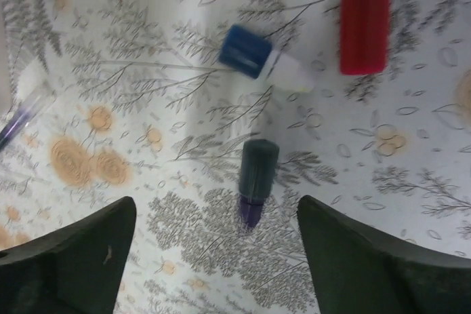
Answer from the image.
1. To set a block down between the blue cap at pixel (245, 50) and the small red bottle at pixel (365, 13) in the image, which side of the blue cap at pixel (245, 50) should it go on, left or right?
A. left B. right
B. right
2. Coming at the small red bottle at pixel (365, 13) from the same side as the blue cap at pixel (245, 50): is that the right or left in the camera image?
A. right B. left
B. left
